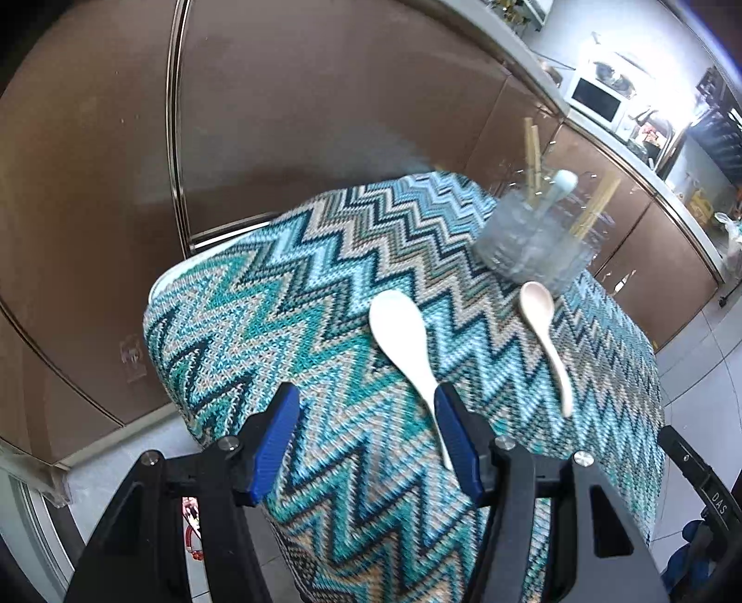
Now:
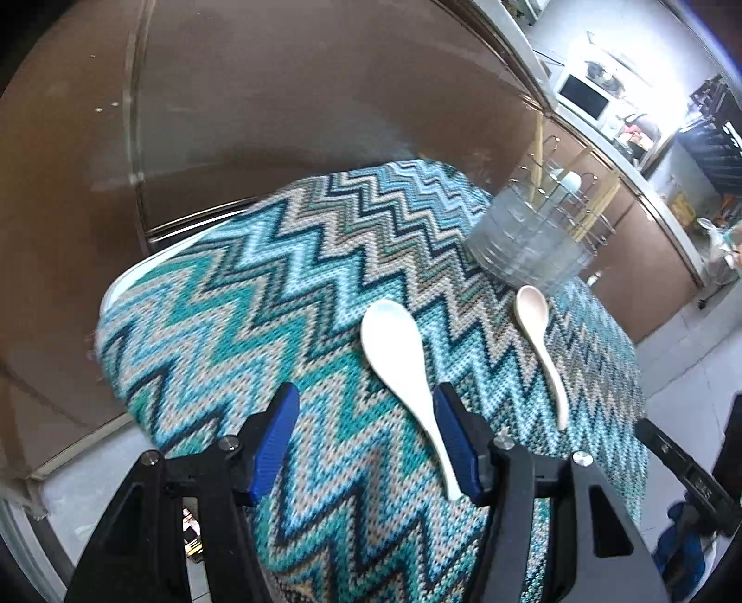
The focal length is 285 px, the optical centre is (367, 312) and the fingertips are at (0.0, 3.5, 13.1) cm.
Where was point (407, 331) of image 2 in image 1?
[412, 318]
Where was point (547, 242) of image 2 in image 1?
[547, 240]
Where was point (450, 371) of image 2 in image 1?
[452, 354]
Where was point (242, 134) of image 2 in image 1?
[267, 153]
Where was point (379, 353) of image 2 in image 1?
[386, 335]
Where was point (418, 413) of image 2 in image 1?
[420, 389]
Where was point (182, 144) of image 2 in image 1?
[215, 162]
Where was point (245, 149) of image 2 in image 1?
[272, 167]
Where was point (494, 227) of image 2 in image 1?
[497, 229]
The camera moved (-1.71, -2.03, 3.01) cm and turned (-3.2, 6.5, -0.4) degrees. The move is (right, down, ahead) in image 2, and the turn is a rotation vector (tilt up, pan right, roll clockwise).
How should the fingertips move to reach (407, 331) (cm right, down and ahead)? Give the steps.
Same point in image 1: (412, 318)
Lens distortion: small
With the camera's turn undone = (412, 318) rotated by (3.2, -6.5, 0.4) degrees = (379, 302)
Parallax in y = 302 − 331 = -29 px
Pixels from centre = 302 − 312 = -10 px
Depth = (focal length × move down − pixels from centre × move ahead) / parallax = (285 × (-2.03) − (-10) × 3.01) / (-29) = (-578.55 − (-30.1)) / (-29) = -548.45 / (-29) = 18.9 cm
Right of the camera = (x − centre x) × depth / focal length = (407 − 367) × 18.9 / 285 = 2.7 cm
Down from the camera = (y − centre y) × depth / focal length = (331 − 312) × 18.9 / 285 = 1.3 cm
Offset = (right, down, depth) − fingertips = (2.7, 1.3, 18.9) − (0.0, 3.5, 13.1) = (2.7, -2.2, 5.8) cm
If I closed now, would that point be between the fingertips? no
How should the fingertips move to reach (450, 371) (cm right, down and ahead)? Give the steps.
Same point in image 1: (452, 354)
Lens distortion: small
With the camera's turn undone = (452, 354) rotated by (3.2, -6.5, 0.4) degrees = (417, 337)
Parallax in y = 337 − 371 = -34 px
Pixels from centre = 337 − 312 = 25 px
Depth = (focal length × move down − pixels from centre × move ahead) / parallax = (285 × (-2.03) − 25 × 3.01) / (-34) = (-578.55 − 75.25) / (-34) = -653.8 / (-34) = 19.2 cm
Right of the camera ≈ 5.9 cm
Down from the camera ≈ 4.1 cm
Offset = (right, down, depth) − fingertips = (5.9, 4.1, 19.2) − (0.0, 3.5, 13.1) = (5.9, 0.6, 6.1) cm
If I closed now, would that point be between the fingertips? no
